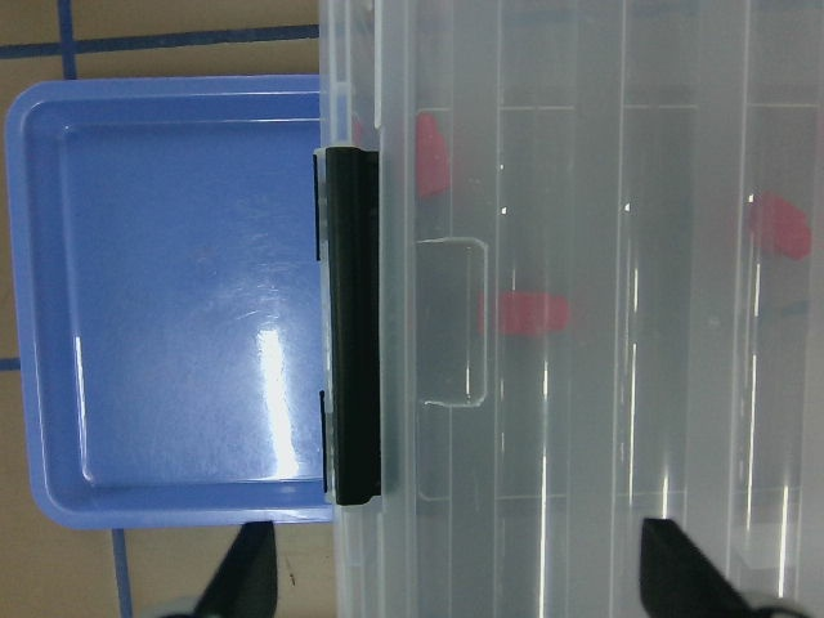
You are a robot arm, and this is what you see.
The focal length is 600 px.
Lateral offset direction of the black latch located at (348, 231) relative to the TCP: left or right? left
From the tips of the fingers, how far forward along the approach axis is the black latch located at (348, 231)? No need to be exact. 14cm
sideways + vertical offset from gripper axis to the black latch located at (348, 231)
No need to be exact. left 5cm; up 8cm
